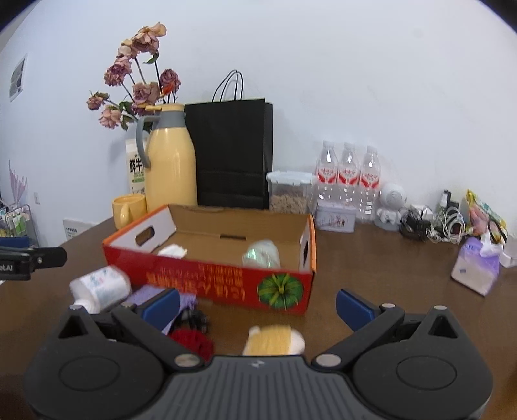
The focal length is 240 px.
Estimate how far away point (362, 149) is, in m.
0.635
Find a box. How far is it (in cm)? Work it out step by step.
Pixel: (332, 216)
Endpoints: (333, 231), (337, 202)
Apparent span = sqrt((337 - 333)**2 + (231 - 202)**2) = 29 px
Real span ~ 7.5 cm
Depth = focal length * real span / apparent span = 240 * 7.5 / 29 = 62.1 cm
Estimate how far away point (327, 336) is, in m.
0.276
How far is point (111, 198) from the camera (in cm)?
93.3
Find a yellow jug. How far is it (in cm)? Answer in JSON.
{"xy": [167, 158], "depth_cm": 52.6}
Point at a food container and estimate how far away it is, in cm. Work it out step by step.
Pixel: (291, 190)
Endpoints: (268, 191), (313, 192)
Apparent span = sqrt((313 - 268)**2 + (192 - 191)**2) = 45 px
Real span ~ 11.8 cm
Depth = focal length * real span / apparent span = 240 * 11.8 / 45 = 62.9 cm
